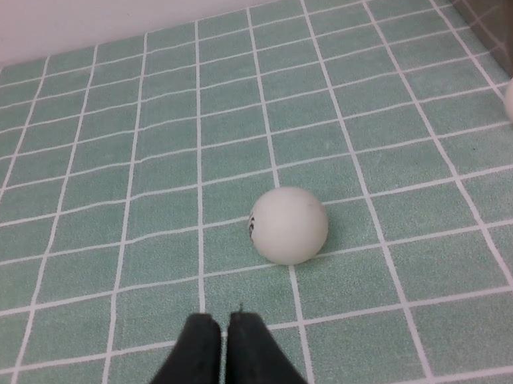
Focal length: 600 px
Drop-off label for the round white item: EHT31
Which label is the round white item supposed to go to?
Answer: EHT31
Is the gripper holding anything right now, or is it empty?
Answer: The gripper is empty.
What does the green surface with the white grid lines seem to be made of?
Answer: Glossy ceramic tile
How wide is the item at pixel (287, 225), so I know how far to open the claw?
Answer: 40 mm
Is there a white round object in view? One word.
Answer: Yes
